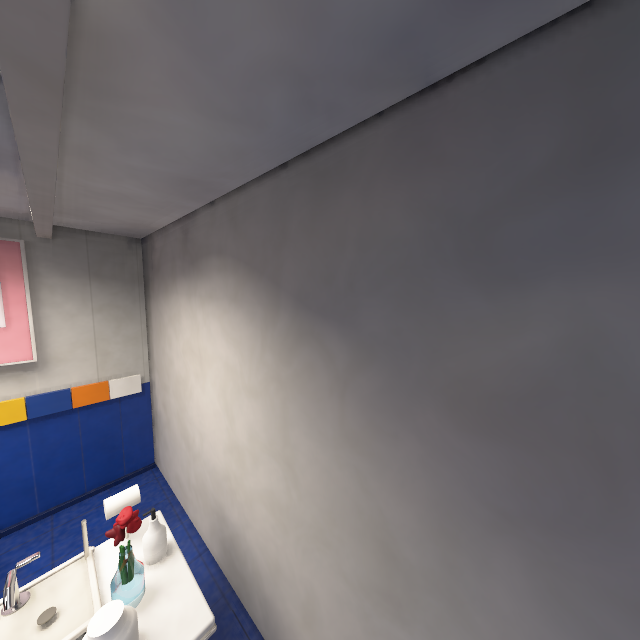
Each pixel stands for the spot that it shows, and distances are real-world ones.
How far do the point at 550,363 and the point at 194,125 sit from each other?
1423mm

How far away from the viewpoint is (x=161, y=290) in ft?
8.586

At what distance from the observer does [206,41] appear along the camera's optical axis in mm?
606

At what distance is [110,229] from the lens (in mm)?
2516

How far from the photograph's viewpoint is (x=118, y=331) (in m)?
2.846

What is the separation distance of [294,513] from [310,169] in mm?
1818

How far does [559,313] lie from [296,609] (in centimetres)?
204.2

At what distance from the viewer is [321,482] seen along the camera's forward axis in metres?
1.174

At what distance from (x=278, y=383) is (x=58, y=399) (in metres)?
2.813

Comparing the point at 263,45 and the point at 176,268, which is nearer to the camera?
the point at 263,45

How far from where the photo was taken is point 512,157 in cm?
62.2

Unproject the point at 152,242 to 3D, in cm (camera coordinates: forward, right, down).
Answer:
(271.1, -194.1, -89.8)

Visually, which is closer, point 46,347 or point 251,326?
point 251,326

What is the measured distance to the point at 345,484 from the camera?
107.3 cm

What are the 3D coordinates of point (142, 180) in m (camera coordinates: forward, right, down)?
(1.379, -1.046, -0.822)

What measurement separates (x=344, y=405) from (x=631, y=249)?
3.105 ft

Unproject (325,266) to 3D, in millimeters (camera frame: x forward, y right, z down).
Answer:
(1062, 25, -243)

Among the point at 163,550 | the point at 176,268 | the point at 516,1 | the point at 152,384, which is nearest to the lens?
the point at 516,1

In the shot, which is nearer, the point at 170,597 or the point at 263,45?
the point at 263,45

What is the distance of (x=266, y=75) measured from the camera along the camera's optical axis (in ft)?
2.285

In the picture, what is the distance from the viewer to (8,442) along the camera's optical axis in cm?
229.2

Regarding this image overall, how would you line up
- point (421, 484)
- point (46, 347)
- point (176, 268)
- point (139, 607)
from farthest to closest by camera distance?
1. point (46, 347)
2. point (176, 268)
3. point (139, 607)
4. point (421, 484)

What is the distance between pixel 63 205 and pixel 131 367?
6.331 feet
